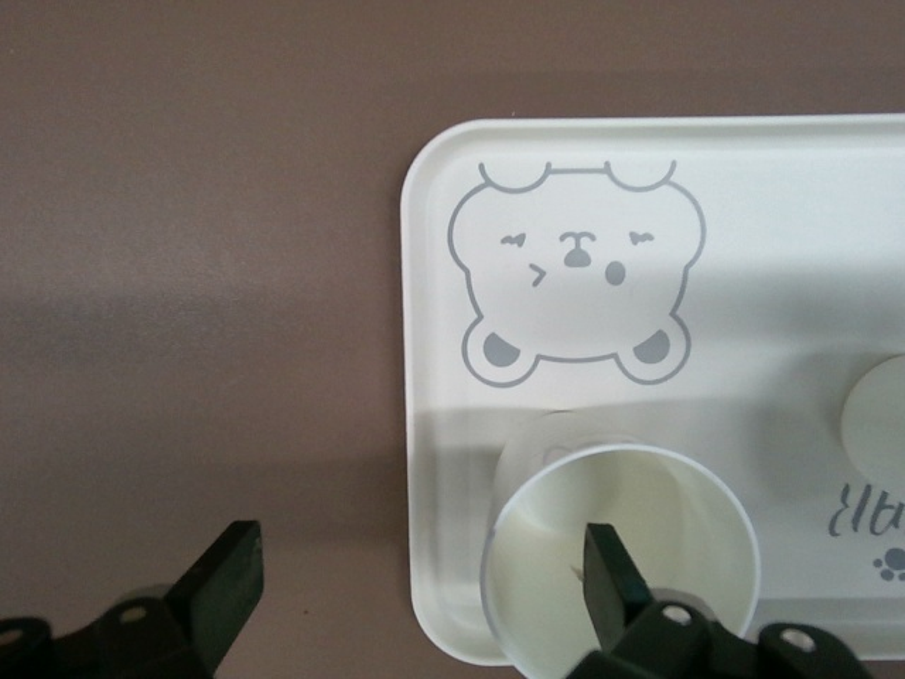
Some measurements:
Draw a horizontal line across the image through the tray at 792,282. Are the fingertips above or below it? Below
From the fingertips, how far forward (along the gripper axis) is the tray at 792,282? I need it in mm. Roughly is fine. 66
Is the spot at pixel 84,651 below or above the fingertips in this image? Below
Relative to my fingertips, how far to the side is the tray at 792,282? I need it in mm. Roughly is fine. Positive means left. -148
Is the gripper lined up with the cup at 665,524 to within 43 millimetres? No
